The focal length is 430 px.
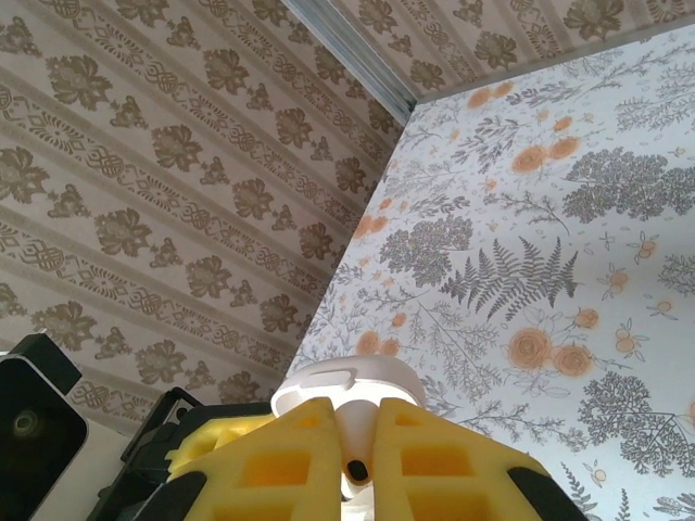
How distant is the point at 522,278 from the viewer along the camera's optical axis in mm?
439

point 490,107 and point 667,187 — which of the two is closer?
point 667,187

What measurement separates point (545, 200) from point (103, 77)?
22.42 inches

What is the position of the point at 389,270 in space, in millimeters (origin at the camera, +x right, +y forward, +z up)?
(54, 598, -15)

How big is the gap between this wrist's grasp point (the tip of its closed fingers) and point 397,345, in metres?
0.433

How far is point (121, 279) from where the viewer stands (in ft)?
1.899

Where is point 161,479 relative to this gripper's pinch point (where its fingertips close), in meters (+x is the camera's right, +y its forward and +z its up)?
(-0.066, 0.050, -0.039)

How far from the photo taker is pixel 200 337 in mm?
648

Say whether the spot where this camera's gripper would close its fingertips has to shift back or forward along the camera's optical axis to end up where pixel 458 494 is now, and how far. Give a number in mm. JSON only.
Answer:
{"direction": "back", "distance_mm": 35}

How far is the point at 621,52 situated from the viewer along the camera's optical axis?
0.489 meters

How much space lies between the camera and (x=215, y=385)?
668mm

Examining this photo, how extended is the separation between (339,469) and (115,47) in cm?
65.5

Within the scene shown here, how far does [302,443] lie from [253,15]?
72.8 centimetres

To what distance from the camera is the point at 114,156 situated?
0.561 meters

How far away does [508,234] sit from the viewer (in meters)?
0.478

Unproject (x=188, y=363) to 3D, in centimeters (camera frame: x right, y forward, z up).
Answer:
(-24.6, 64.1, -15.6)

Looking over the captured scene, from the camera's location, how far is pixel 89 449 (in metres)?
0.150

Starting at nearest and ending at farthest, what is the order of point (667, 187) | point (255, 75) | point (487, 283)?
1. point (667, 187)
2. point (487, 283)
3. point (255, 75)

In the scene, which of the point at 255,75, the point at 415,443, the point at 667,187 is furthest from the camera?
the point at 255,75

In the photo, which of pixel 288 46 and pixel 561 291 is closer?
pixel 561 291

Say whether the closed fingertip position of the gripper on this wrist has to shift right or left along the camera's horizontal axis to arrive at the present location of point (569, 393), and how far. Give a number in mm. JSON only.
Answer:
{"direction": "right", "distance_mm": 183}

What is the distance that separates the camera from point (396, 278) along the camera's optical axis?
1.898 feet

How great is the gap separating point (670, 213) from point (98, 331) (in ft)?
2.183

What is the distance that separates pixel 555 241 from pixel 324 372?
388 mm

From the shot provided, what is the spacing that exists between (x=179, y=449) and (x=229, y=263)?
0.543 m

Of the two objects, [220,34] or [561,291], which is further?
[220,34]

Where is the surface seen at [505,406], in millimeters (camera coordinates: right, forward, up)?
(142, 387, -134)
